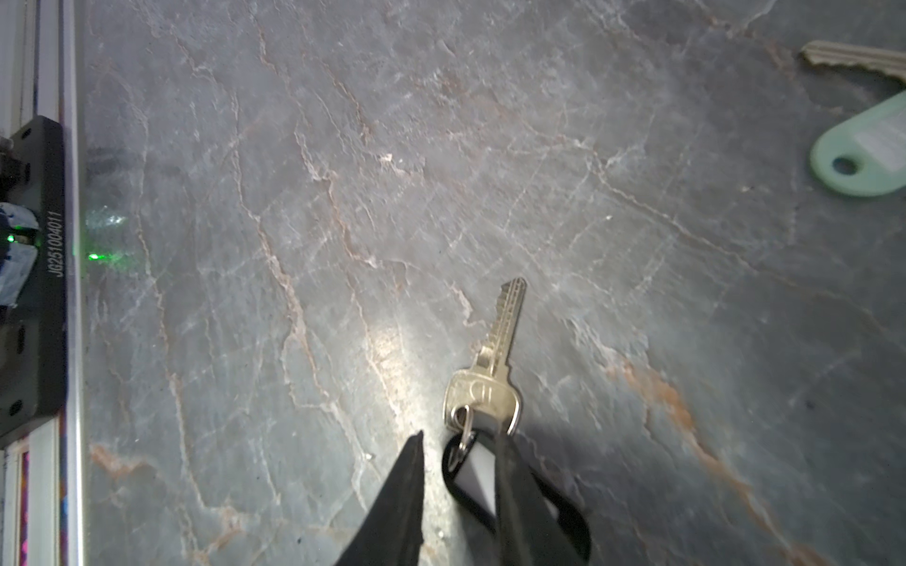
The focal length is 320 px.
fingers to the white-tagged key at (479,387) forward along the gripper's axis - 0.7 inches
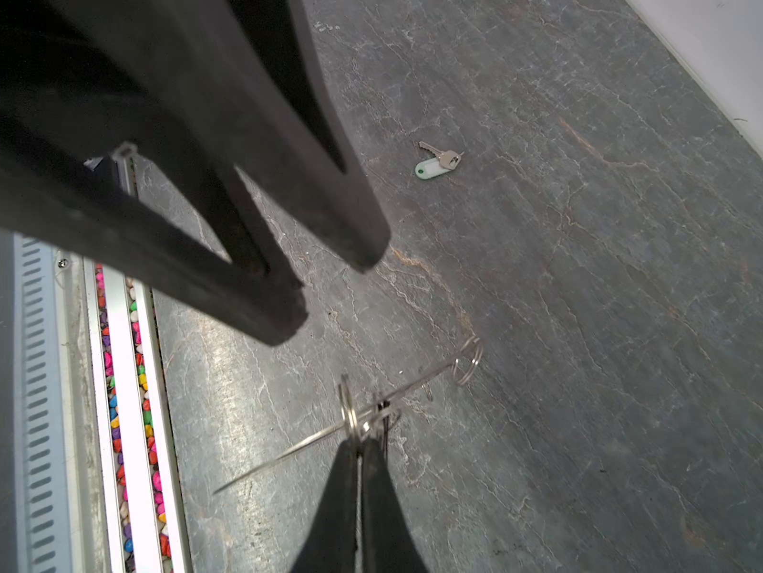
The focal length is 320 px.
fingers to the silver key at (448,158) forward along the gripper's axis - 13.1 inches
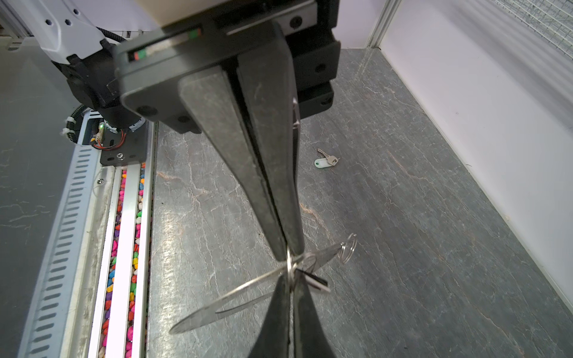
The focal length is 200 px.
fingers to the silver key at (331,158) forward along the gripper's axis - 14.0 inches
